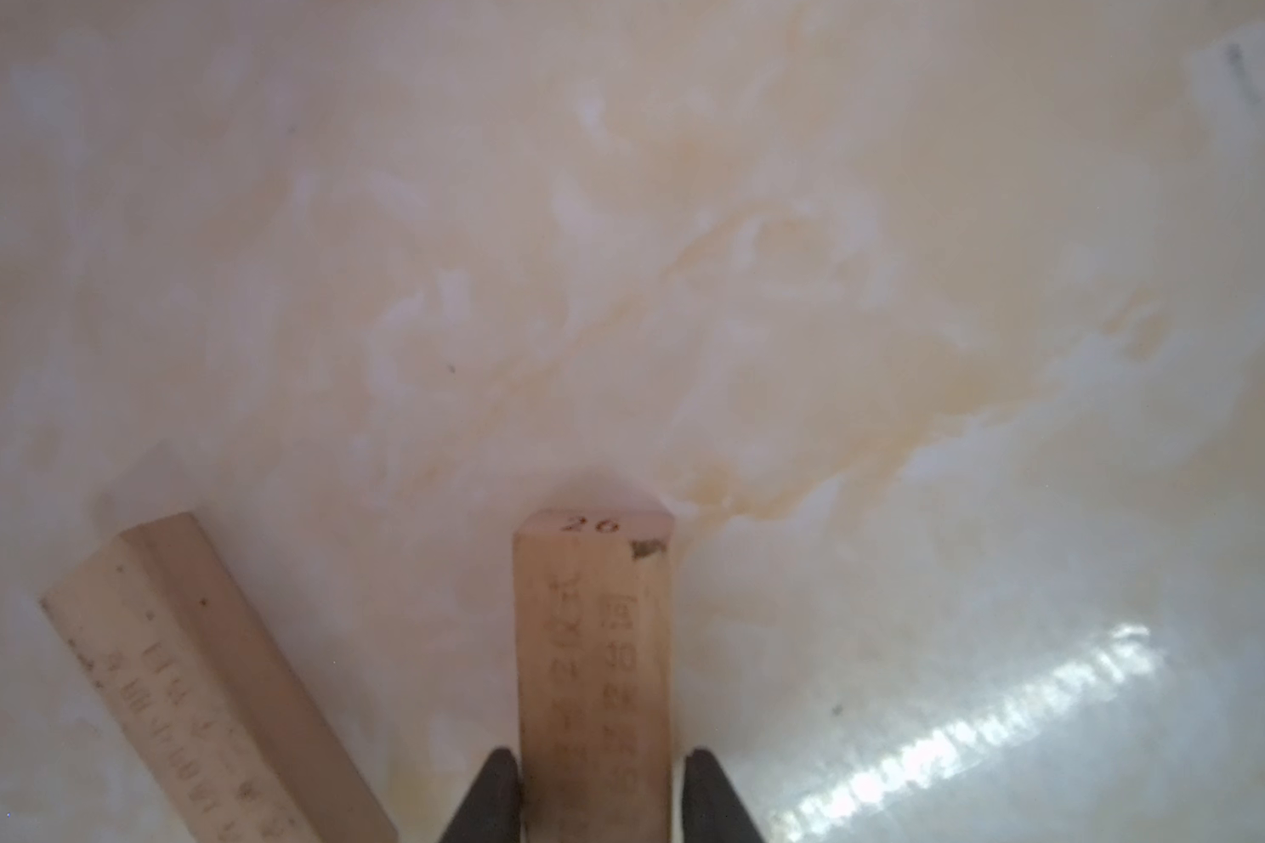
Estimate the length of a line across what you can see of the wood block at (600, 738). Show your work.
Physical size ≈ 2.3 cm
Edge pixels: (521, 738), (671, 738)
Size in the image = 671 − 521 = 150 px
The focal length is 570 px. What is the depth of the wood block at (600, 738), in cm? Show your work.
Distance = focal length × physical size ÷ size in the image = 570 × 2.3 ÷ 150 = 8.7 cm
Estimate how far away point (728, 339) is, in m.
0.089
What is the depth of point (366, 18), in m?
0.091
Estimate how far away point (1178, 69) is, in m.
0.075
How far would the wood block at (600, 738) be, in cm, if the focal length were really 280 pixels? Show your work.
Distance = focal length × physical size ÷ size in the image = 280 × 2.3 ÷ 150 = 4.3 cm
